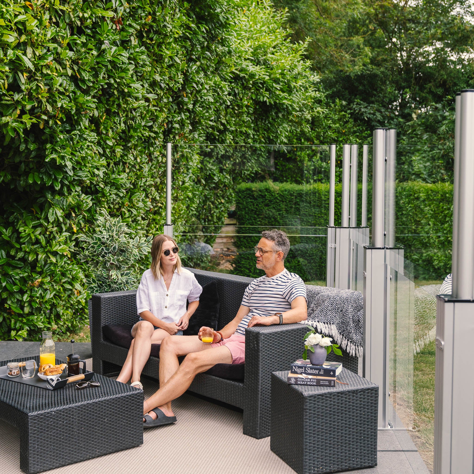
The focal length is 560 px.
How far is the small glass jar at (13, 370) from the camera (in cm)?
314.1
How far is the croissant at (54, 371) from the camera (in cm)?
300.4
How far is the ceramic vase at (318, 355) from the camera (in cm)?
278.1
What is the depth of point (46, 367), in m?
3.055
